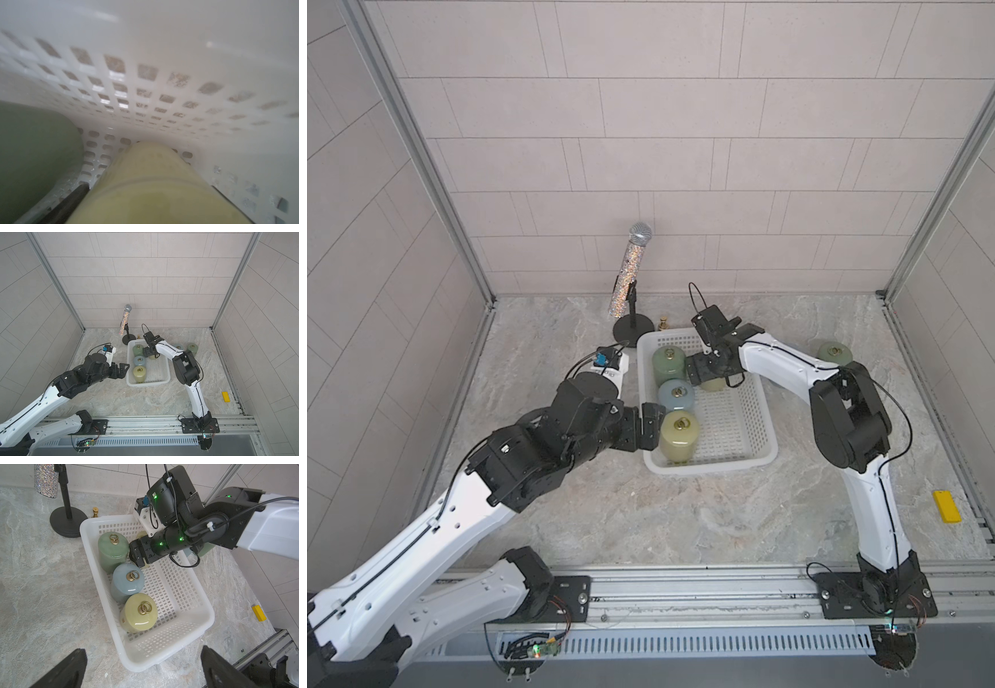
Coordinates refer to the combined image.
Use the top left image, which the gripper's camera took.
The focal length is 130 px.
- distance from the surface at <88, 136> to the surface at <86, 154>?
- 0.7 in
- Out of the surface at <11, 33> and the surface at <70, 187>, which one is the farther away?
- The surface at <70, 187> lies farther out.
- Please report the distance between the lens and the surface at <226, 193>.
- Looks like 4.9 in.
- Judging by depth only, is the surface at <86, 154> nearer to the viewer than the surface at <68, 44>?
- No
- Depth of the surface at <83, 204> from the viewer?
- It's about 2.1 in away.
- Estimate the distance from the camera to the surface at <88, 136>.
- Maybe 4.8 in.
